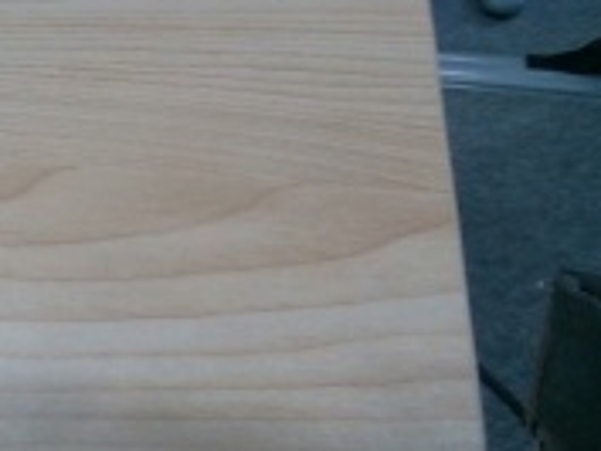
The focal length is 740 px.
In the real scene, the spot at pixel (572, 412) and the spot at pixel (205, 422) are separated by 6.5 cm, point to point.
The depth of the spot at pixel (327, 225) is 16.9 cm.
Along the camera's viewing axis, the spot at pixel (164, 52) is 21.2 cm out.
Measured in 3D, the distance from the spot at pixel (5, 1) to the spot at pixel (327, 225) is 13.5 cm.
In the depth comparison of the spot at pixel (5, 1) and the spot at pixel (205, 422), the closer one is the spot at pixel (205, 422).
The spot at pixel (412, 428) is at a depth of 13.6 cm.
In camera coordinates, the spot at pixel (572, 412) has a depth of 9.1 cm.
